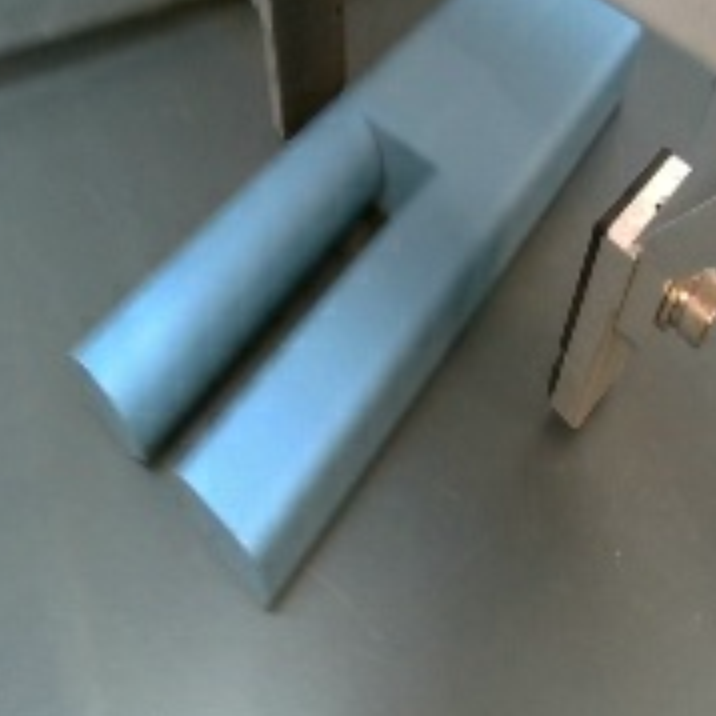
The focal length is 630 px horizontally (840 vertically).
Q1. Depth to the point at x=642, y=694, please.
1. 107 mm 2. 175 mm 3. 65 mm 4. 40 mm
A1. 1

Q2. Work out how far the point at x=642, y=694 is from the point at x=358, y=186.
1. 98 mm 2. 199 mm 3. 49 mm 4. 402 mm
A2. 1

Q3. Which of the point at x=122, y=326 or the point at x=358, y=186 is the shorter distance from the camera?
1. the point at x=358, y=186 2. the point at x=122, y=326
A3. 2

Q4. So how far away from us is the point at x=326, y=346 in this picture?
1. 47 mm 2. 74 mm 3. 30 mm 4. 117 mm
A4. 4

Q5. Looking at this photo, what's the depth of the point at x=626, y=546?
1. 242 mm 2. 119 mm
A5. 2

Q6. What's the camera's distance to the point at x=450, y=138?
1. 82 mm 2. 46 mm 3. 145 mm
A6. 3

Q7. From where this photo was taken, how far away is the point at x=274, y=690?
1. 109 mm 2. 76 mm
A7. 1

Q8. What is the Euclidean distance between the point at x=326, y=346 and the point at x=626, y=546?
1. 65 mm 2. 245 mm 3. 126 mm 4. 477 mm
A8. 1

